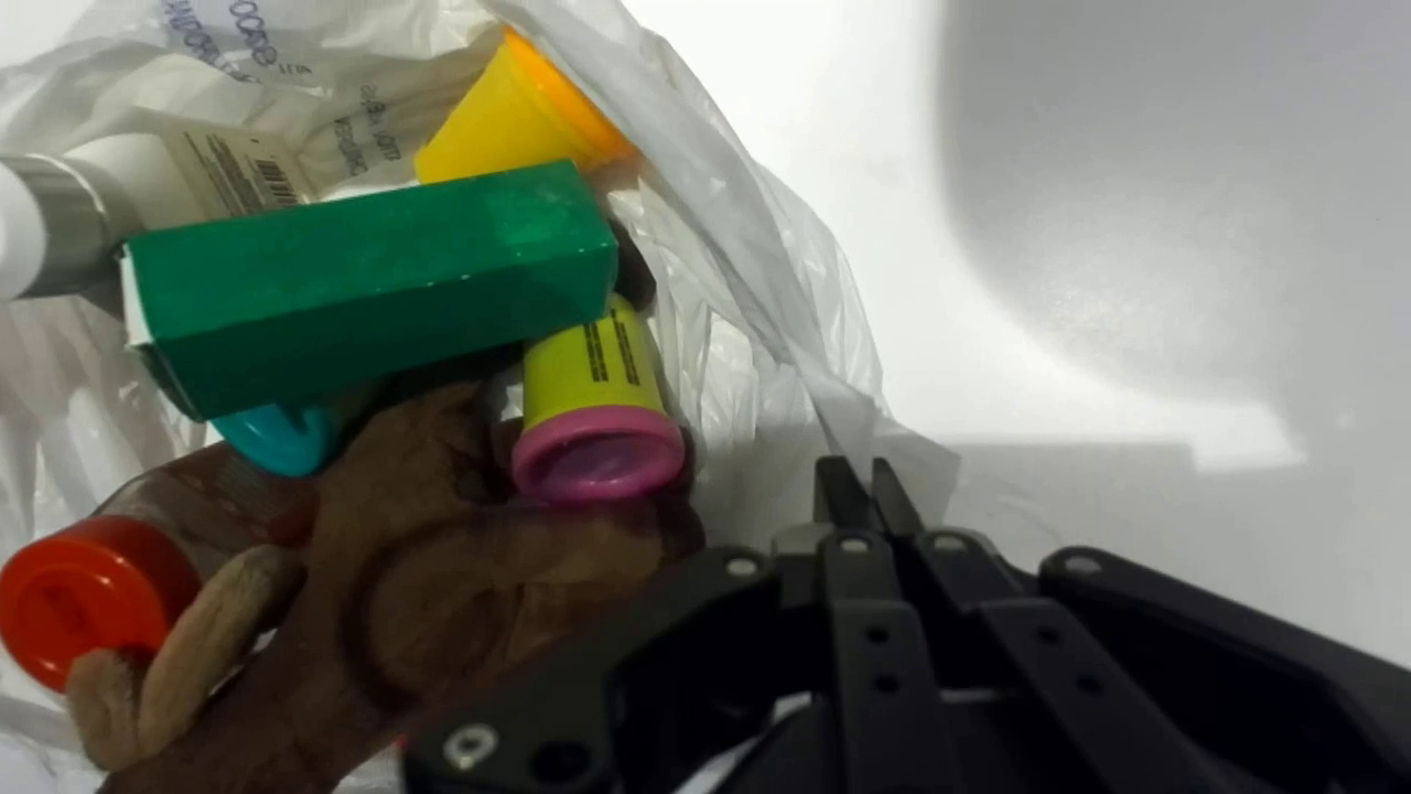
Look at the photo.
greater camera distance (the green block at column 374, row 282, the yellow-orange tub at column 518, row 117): yellow-orange tub
